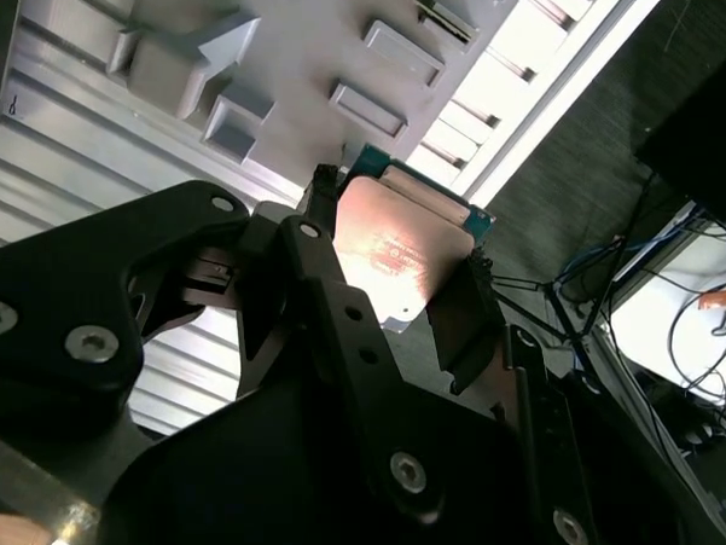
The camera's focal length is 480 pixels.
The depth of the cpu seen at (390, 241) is 5.6 inches.
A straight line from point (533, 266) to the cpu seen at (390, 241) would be 55.0 inches long.
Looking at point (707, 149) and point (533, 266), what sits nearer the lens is point (707, 149).
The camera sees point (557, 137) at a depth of 48.1 inches.
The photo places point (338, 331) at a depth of 3.1 inches.
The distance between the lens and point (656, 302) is 52.3 inches.
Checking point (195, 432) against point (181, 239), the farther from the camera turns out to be point (181, 239).
